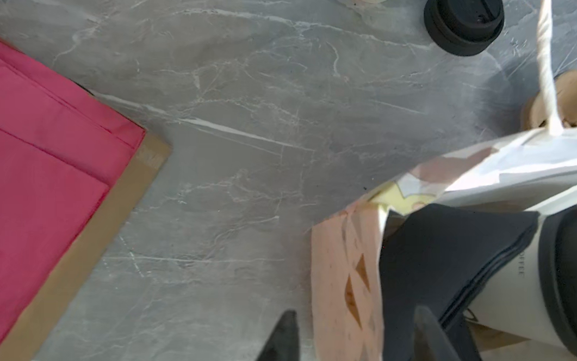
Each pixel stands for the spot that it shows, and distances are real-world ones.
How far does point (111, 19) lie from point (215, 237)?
23.7cm

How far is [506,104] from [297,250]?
10.83 inches

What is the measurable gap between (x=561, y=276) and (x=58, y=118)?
1.286ft

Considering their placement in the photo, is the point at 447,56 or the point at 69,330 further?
the point at 447,56

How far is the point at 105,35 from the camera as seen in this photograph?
39.7cm

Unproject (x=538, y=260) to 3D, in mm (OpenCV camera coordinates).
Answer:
(153, 47, 208)

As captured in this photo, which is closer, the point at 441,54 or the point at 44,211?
the point at 44,211

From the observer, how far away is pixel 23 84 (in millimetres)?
348

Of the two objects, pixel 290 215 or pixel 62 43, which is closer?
pixel 290 215

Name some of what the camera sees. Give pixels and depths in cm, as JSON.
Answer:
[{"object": "cup", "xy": [512, 301], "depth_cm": 23.2}]

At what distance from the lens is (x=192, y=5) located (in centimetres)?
40.1

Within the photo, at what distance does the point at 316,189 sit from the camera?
0.367 meters

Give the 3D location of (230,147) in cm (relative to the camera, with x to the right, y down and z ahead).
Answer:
(-5.4, -3.2, 37.6)

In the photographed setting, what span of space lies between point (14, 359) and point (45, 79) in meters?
0.204

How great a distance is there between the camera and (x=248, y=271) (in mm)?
358

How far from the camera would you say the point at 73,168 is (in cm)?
33.5

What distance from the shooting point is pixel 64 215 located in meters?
0.329

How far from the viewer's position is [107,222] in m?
0.337
